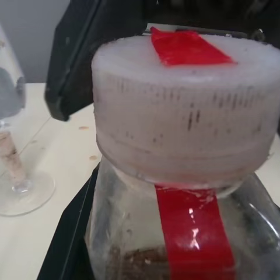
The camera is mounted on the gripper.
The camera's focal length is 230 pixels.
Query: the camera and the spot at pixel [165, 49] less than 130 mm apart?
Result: Yes.
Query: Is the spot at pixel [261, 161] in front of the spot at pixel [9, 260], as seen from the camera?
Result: Yes.
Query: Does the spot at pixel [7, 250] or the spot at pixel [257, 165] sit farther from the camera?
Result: The spot at pixel [7, 250].
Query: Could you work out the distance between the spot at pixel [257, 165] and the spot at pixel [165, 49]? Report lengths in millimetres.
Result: About 38 mm.
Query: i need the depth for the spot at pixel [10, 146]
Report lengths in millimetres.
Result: About 230 mm.
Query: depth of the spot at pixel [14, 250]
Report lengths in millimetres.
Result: About 210 mm.
